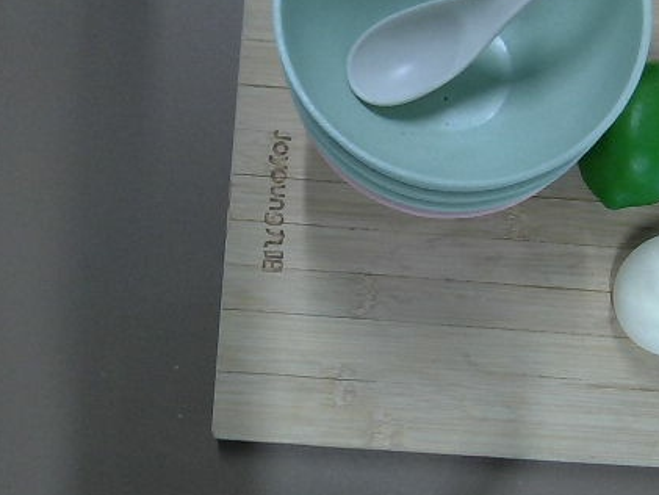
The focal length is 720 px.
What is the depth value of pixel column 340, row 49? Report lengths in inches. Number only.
11.8
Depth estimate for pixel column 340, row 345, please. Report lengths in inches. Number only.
14.0
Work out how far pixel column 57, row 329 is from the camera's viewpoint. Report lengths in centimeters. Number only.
38.0
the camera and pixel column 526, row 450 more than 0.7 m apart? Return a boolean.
false
